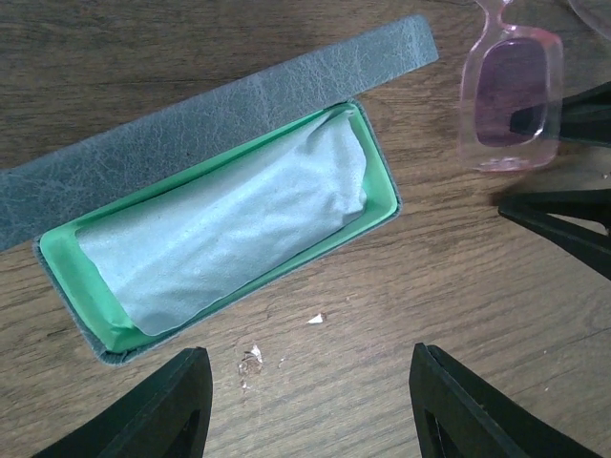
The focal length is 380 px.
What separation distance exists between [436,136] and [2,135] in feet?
0.713

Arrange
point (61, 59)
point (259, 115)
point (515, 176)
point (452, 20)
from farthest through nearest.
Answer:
point (515, 176) → point (452, 20) → point (61, 59) → point (259, 115)

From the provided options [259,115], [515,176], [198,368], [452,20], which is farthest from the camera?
[515,176]

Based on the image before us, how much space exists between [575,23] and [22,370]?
14.87 inches

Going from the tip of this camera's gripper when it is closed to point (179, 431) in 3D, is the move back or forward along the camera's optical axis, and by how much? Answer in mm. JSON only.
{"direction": "back", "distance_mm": 18}

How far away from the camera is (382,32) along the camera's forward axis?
118 mm

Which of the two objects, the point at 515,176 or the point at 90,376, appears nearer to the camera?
the point at 90,376

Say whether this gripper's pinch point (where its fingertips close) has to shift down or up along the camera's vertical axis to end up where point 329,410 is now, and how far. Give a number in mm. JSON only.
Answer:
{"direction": "down", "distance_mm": 67}

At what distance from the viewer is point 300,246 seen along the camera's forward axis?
0.192 m

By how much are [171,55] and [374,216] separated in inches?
5.00

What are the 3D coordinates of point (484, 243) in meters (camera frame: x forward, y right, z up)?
(0.238, 0.112, -0.007)

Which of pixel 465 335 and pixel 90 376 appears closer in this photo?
pixel 90 376

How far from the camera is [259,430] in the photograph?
201 millimetres

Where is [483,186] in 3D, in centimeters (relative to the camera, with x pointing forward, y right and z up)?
(23.5, 11.0, 2.9)

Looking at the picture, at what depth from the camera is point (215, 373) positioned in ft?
0.628

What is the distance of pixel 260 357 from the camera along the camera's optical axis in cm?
19.8

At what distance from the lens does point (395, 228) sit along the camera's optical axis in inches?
8.58

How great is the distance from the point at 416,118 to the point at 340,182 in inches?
2.55

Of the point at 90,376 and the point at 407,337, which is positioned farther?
the point at 407,337

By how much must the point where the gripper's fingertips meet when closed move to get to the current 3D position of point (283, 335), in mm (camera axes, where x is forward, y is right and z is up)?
(106, -15, -21)

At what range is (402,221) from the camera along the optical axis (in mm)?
219

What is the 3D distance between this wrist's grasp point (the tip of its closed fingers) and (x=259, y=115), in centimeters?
7.1

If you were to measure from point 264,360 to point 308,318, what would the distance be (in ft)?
0.105

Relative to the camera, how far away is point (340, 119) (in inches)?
7.10

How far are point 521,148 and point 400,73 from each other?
0.392 feet

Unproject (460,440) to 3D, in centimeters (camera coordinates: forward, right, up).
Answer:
(6.7, 2.7, -3.8)

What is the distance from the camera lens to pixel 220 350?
192 mm
